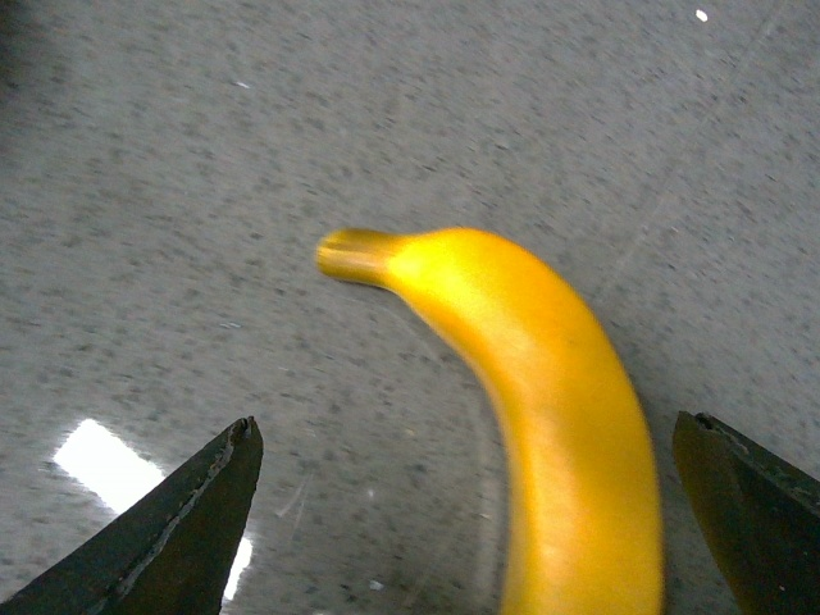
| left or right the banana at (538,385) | right |
